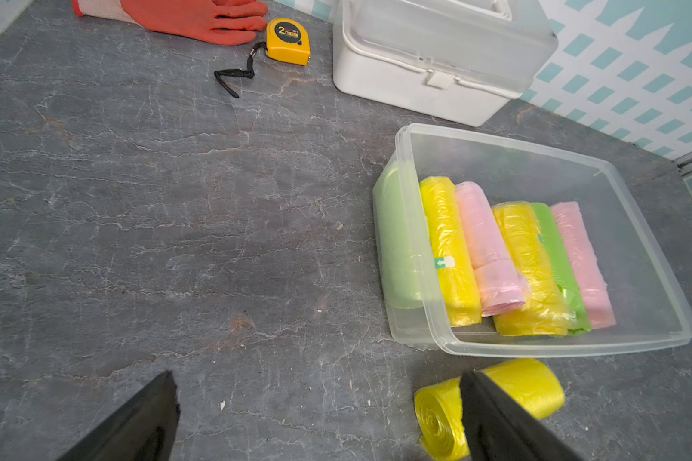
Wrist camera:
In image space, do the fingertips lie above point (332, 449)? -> Yes.
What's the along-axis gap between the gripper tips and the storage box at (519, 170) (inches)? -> Still 10.7 inches.
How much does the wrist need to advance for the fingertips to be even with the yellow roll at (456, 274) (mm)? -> The yellow roll at (456, 274): 167 millimeters.
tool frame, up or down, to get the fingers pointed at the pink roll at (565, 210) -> For pointing at the pink roll at (565, 210), the required vertical shift in the tool frame is down.
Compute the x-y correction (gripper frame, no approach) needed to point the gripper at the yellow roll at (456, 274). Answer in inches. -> It's 5.3 inches to the right and 3.0 inches down in the gripper's frame.
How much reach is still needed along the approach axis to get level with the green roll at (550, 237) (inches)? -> Looks like 9.1 inches.
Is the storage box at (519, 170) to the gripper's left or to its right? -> That's right.
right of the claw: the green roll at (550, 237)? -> Yes
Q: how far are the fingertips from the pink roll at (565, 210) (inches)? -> Distance is 16.6 inches.
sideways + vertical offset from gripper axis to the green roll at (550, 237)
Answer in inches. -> To line the gripper up with the green roll at (550, 237) in its own frame, it should move 10.8 inches to the right and 2.8 inches down.
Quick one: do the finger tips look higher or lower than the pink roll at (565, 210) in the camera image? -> In the camera image, the finger tips appear lower than the pink roll at (565, 210).
